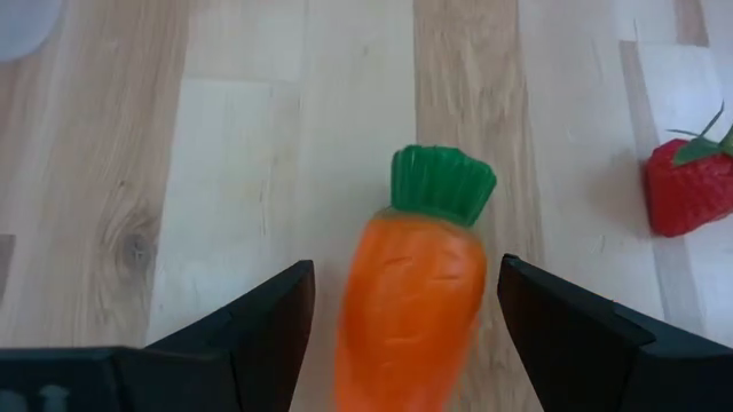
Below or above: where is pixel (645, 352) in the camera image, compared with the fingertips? below
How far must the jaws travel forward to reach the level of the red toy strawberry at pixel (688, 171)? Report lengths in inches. ~0.9 inches
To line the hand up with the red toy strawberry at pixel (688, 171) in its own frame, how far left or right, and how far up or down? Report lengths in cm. right 9.6 centimetres; up 2.6 centimetres
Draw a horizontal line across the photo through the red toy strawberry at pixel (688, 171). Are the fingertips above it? no
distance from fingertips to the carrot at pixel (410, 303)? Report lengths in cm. ~1.9 centimetres
